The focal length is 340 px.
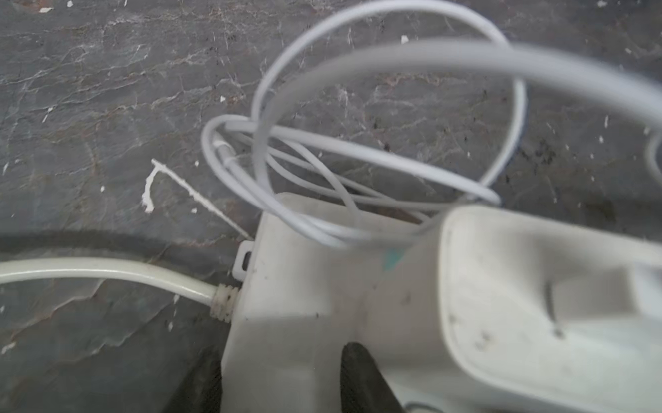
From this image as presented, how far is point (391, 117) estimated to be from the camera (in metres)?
0.177

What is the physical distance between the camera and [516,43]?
21.1cm

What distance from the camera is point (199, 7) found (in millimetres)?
187

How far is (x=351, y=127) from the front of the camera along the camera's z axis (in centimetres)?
17.1

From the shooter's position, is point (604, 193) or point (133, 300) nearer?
point (133, 300)

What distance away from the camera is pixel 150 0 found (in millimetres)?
184

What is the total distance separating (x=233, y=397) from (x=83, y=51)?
18.4cm

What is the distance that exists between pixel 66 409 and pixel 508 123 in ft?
0.741

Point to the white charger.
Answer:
[582,311]

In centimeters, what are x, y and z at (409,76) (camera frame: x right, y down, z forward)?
(4.2, -6.8, 19.0)

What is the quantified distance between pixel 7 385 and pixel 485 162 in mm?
217

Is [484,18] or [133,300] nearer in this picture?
[133,300]

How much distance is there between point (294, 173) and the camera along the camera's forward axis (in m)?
0.157

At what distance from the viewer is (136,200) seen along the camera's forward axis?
14.0 cm

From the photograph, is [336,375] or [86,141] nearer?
[336,375]

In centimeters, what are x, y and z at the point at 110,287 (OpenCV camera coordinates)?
(-9.0, 3.0, 12.6)

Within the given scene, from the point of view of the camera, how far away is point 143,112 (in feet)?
0.512

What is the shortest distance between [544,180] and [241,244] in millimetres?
146
